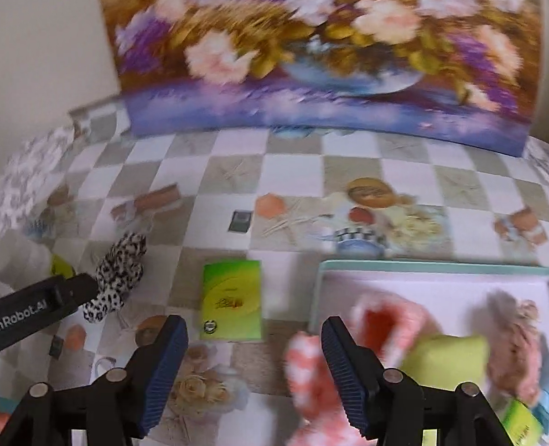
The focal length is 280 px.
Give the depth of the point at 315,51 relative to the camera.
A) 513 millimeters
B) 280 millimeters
B
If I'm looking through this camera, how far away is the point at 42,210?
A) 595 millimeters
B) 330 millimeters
B
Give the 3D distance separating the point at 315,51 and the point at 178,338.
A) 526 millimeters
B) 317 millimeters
B
